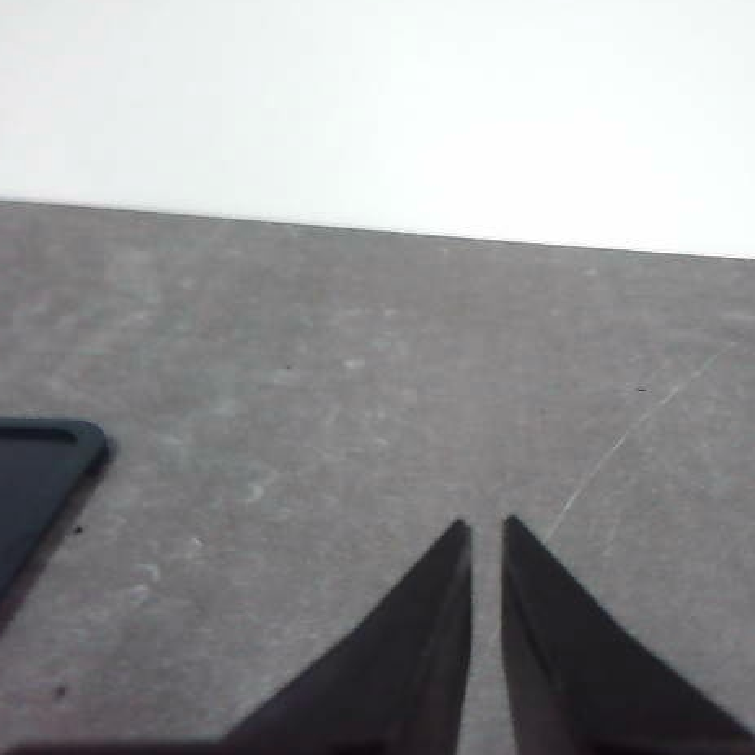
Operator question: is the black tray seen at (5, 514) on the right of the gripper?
No
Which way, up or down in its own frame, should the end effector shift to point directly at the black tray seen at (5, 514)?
Down
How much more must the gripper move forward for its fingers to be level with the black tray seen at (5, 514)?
Approx. 16.8 centimetres
